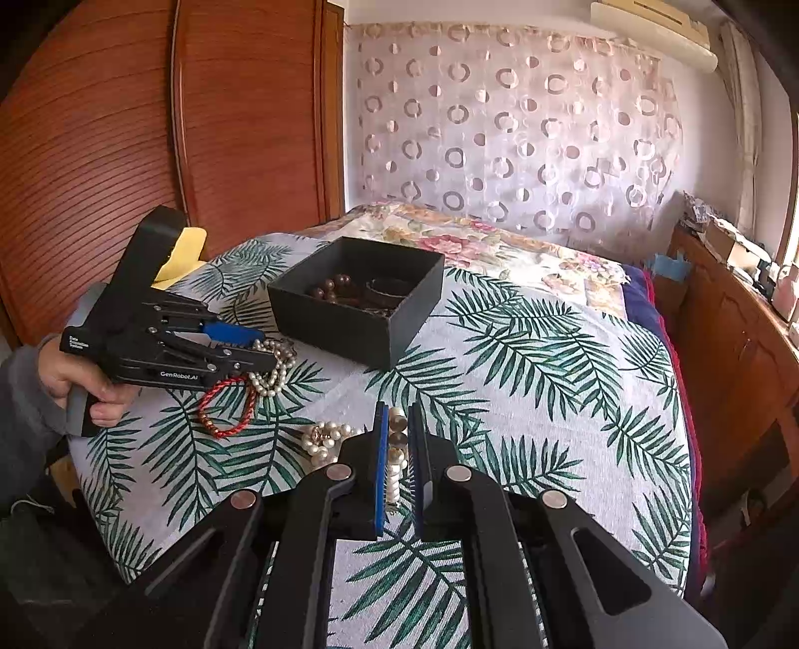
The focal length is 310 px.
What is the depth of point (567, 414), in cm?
21.5
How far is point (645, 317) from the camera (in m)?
0.82
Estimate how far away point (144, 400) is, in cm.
21.8
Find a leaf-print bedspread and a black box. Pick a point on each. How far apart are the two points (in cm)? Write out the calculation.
Leaf-print bedspread: at (545, 391), depth ~ 23.5 cm
Black box: at (375, 341), depth ~ 23.7 cm
Offset across the image ~ 14.6 cm
Depth offset = 23.7 - 23.5 = 0.2 cm
Total distance = sqrt(offset across the image**2 + depth offset**2) = sqrt(14.6**2 + 0.2**2) = 14.6 cm
